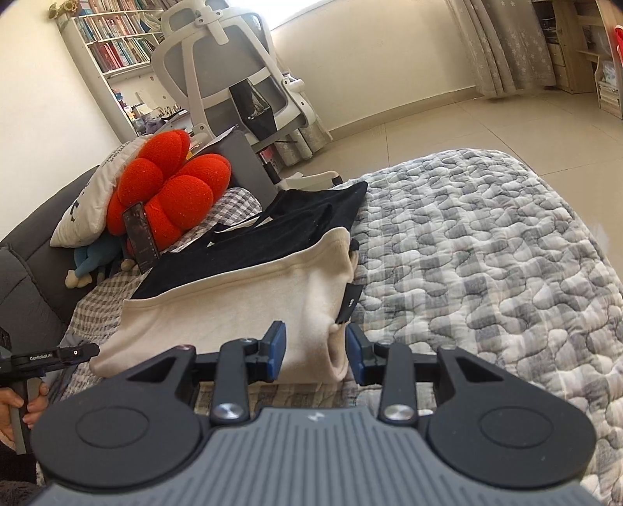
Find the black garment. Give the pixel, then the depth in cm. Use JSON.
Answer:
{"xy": [273, 241], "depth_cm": 33.9}

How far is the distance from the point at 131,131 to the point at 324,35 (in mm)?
1503

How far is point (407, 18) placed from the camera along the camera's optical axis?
144.6cm

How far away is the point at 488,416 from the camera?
47mm

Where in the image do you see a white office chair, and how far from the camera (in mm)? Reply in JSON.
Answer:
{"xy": [234, 78], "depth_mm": 952}

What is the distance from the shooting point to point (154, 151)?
24.72 inches

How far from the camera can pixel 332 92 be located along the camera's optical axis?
1962 millimetres

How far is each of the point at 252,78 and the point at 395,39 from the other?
1343 mm

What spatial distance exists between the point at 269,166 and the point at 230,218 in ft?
2.413

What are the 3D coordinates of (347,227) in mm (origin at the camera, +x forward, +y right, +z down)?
(289, 34, -31)

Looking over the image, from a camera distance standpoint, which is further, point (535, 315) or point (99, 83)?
point (99, 83)

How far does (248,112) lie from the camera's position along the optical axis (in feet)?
3.321

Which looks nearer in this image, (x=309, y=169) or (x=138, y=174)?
(x=138, y=174)

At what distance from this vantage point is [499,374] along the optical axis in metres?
0.061

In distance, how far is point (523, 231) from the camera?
0.631ft

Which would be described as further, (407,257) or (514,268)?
(407,257)

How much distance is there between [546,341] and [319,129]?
2146 millimetres

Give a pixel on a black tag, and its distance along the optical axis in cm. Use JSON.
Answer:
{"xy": [351, 304], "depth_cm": 20.8}

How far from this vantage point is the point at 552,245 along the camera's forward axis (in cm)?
16.5

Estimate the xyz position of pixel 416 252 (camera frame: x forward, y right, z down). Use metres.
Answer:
(0.239, 0.089, -0.005)

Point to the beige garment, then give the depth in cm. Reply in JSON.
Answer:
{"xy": [234, 308], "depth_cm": 28.9}
